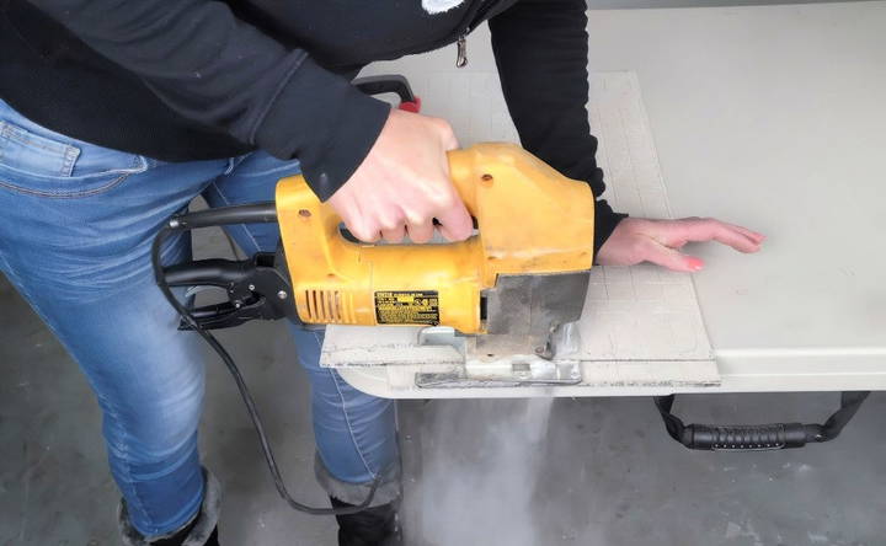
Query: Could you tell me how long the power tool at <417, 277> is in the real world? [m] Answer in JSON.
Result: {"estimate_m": 0.340}
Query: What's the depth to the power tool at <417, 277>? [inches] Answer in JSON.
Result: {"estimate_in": 39.3}
